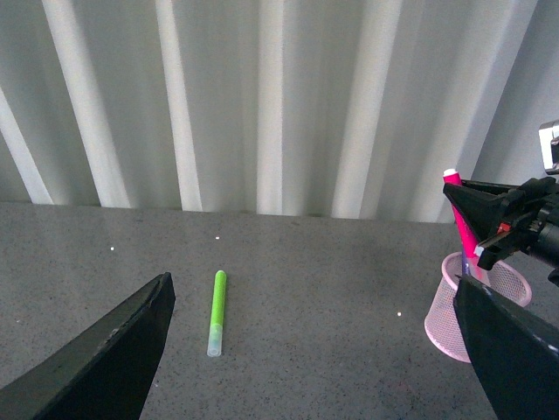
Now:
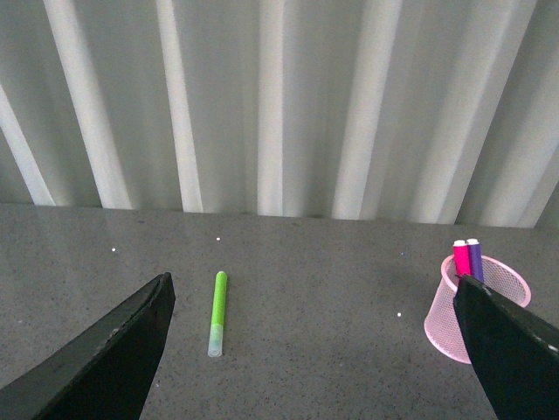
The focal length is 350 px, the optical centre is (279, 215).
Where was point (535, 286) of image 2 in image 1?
[536, 285]
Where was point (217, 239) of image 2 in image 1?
[217, 238]
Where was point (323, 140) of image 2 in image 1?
[323, 139]
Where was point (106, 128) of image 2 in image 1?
[105, 126]
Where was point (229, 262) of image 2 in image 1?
[228, 261]
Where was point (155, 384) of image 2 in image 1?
[155, 384]
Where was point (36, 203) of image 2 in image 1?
[34, 202]
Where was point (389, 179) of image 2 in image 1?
[389, 178]
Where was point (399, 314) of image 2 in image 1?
[399, 313]
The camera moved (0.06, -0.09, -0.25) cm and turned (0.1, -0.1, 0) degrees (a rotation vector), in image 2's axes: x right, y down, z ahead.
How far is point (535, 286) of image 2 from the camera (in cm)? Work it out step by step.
Match in image 1: (536, 285)
Lens distortion: small
Without the rotation = (536, 285) rotated by (-0.1, 0.1, 0) degrees = (537, 286)
Parallax in x = 537 - 535 = 2 px, too small to triangulate
Estimated depth ≈ 52.8 cm
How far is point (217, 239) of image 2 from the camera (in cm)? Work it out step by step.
Match in image 1: (217, 238)
Lens distortion: small
Without the rotation = (217, 238) rotated by (-0.1, 0.1, 0) degrees = (218, 239)
Parallax in x = 218 - 217 = 1 px, too small to triangulate
Estimated depth ≈ 60.3 cm
